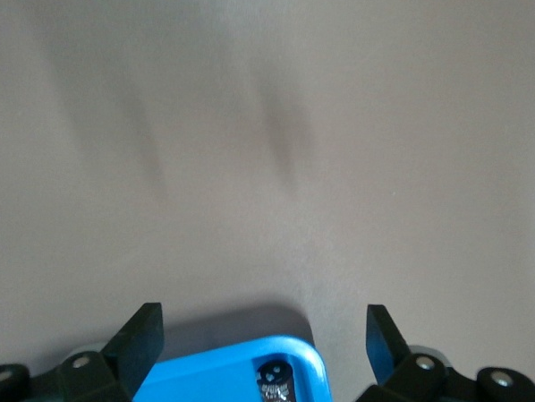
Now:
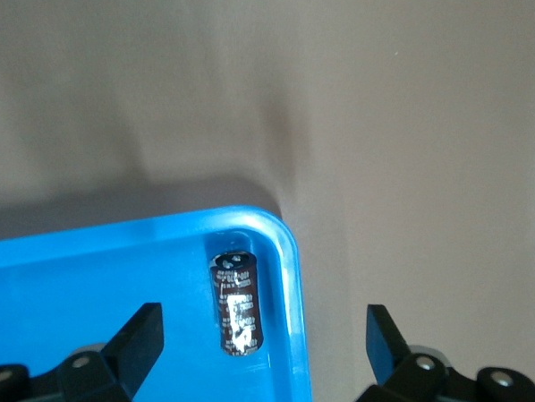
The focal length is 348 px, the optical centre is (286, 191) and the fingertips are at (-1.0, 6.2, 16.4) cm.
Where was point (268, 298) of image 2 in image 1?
[305, 401]
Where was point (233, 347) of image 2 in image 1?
out of view
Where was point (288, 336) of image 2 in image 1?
out of view
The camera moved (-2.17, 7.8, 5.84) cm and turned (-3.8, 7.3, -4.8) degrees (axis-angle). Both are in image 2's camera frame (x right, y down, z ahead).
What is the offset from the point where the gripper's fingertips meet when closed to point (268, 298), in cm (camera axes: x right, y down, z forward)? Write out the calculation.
In image 1: (305, 401)
Lens distortion: small
Corrected for the turn = (305, 401) rotated by (3.8, -7.3, 4.8) degrees = (245, 370)
Disparity in y = 370 - 298 = 72 px
Pixels from centre = 370 - 191 = 179 px
Depth = (focal length · move down - pixels from centre · move ahead) / disparity = (348 · 7.8 - 179 · 5.84) / 72 = (2714.4 - 1045.36) / 72 = 1669.04 / 72 = 23.2 cm
Right of the camera = (x - centre x) · depth / focal length = (268 - 286) · 23.2 / 348 = -1.2 cm
Down from the camera = (y - centre y) · depth / focal length = (298 - 191) · 23.2 / 348 = 7.1 cm
From the fingertips = (right, down, depth) - fingertips = (-1.2, 7.1, 23.2) - (-1.0, 6.2, 16.4) = (-0.2, 0.9, 6.8) cm
If I closed now, would that point be between the fingertips? no
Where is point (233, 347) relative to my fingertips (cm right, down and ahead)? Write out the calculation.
In image 1: out of view, so can't triangulate
Estimated depth ≈ 21.6 cm
Right of the camera = (x - centre x) · depth / focal length = (233 - 286) · 21.6 / 348 = -3.3 cm
Down from the camera = (y - centre y) · depth / focal length = (347 - 191) · 21.6 / 348 = 9.7 cm
From the fingertips = (right, down, depth) - fingertips = (-3.3, 9.7, 21.6) - (-1.0, 6.2, 16.4) = (-2.3, 3.5, 5.2) cm
If I closed now, would that point be between the fingertips? no
